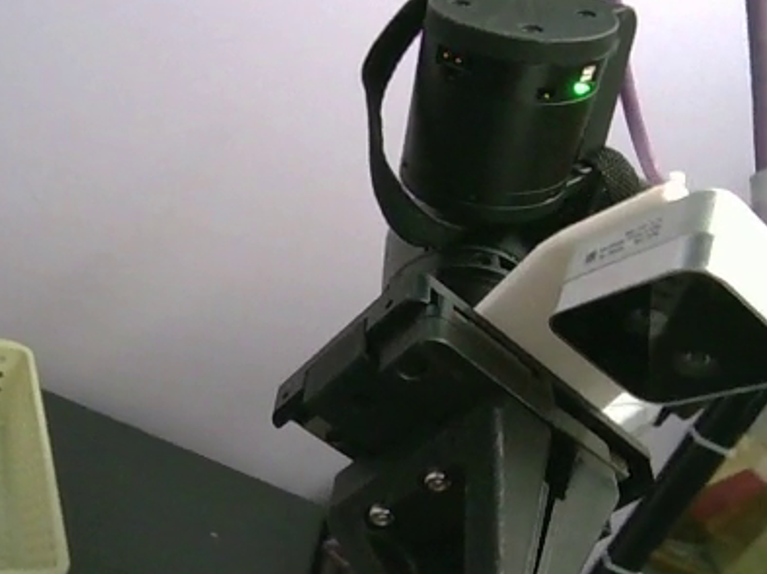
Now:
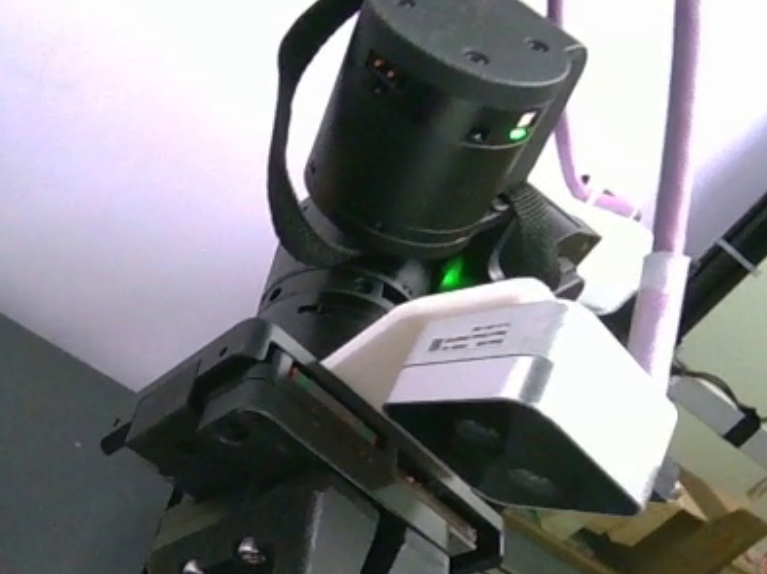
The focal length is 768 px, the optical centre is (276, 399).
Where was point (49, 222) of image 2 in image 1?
[163, 336]
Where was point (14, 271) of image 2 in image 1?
[138, 386]
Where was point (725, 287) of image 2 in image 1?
out of view
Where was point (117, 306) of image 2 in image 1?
[235, 402]
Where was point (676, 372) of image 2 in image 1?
out of view
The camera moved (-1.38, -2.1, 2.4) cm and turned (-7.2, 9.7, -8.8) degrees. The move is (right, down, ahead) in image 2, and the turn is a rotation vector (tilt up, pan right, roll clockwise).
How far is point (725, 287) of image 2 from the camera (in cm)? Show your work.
Same point in image 1: out of view, so can't triangulate
Estimated depth ≈ 67.3 cm
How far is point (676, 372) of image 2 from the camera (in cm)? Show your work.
Same point in image 1: out of view, so can't triangulate
Estimated depth ≈ 70.9 cm
